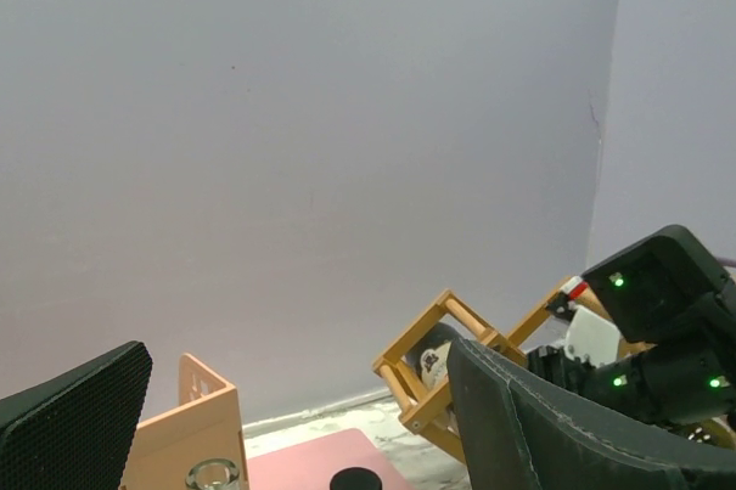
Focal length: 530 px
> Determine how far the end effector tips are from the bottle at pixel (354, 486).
6.1 inches
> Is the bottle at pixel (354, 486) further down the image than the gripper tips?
yes
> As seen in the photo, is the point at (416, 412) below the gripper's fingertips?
yes
